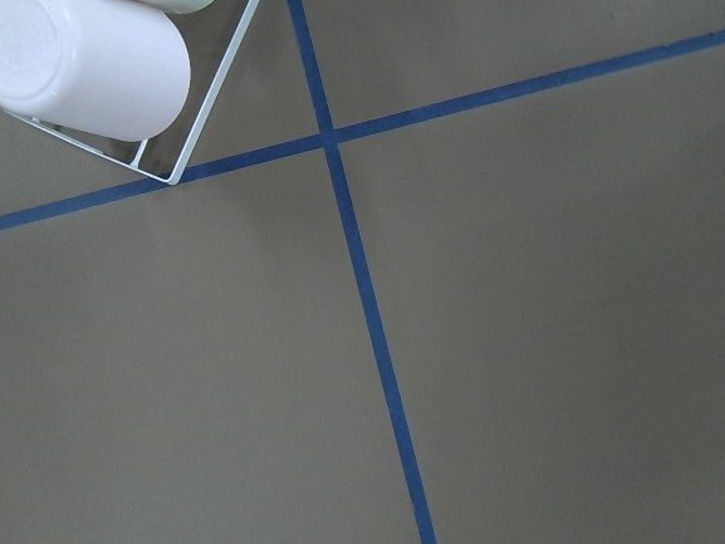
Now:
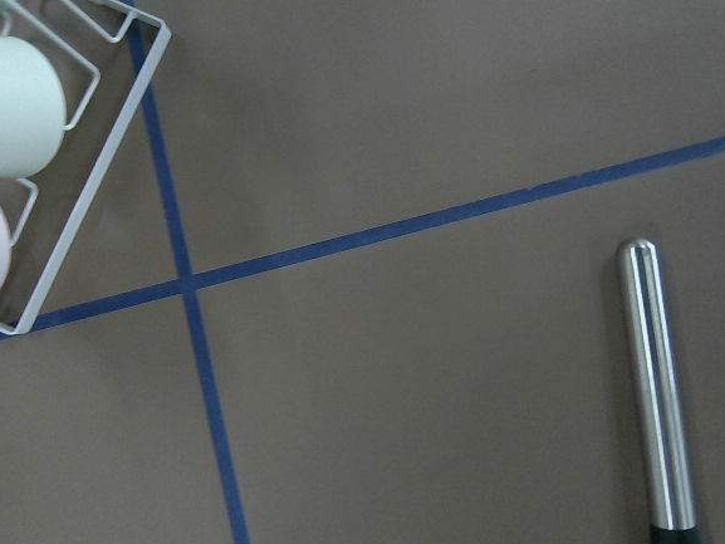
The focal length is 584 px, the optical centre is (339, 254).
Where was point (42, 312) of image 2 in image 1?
[189, 165]
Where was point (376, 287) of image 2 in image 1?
[513, 141]
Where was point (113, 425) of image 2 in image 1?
[260, 271]
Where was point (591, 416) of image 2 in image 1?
[724, 266]
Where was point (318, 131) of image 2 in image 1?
out of view
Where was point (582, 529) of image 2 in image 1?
[712, 373]
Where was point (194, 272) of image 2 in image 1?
[335, 126]
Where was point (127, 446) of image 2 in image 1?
[273, 291]
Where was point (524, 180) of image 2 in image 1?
[662, 36]
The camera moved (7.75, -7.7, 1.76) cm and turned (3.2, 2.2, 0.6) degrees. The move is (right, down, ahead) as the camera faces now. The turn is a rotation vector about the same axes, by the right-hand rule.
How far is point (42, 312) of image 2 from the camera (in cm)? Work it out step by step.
In image 1: (189, 165)
Lens distortion: small
Without the rotation = (189, 165) rotated by (-3.2, -2.2, -0.6) degrees = (165, 199)
Parallax in x = 165 − 42 = 123 px
Pixels from centre = 165 − 339 = -174 px
Depth = (focal length × move right − pixels from centre × move ahead) ÷ parallax = (584 × 7.75 − (-174) × 1.76) ÷ 123 = (4526 − (-306.24)) ÷ 123 = 4832.24 ÷ 123 = 39.3 cm
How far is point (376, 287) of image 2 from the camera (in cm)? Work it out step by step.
In image 1: (513, 141)
Lens distortion: small
Without the rotation = (513, 141) rotated by (-3.2, -2.2, -0.6) degrees = (486, 174)
Parallax in y = 174 − 287 = -113 px
Pixels from centre = 174 − 254 = -80 px
Depth = (focal length × move down − pixels from centre × move ahead) ÷ parallax = (584 × (-7.7) − (-80) × 1.76) ÷ (-113) = (-4496.8 − (-140.8)) ÷ (-113) = -4356 ÷ (-113) = 38.5 cm
